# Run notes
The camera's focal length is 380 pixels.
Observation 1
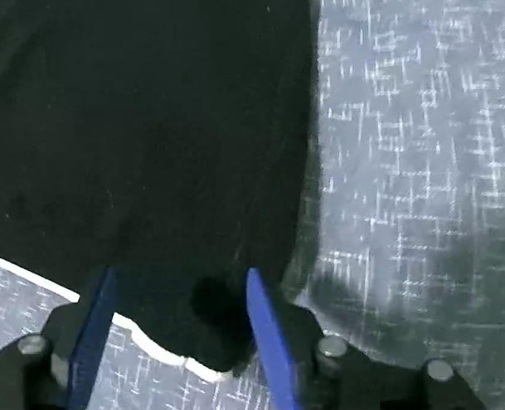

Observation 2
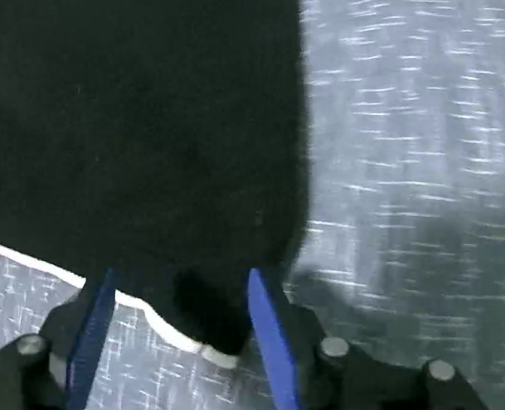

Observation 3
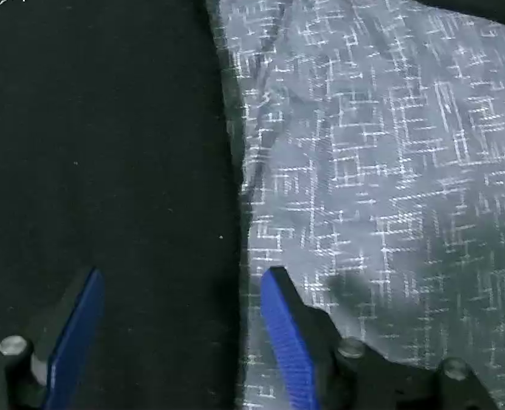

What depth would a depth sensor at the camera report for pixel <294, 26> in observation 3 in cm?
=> About 21.3 centimetres
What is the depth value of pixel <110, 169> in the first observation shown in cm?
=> About 20.0 centimetres
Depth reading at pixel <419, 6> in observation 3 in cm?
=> About 19.0 centimetres
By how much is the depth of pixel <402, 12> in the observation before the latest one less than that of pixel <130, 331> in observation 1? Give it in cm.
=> 2.8 centimetres
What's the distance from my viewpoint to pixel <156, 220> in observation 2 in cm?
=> About 16.7 centimetres
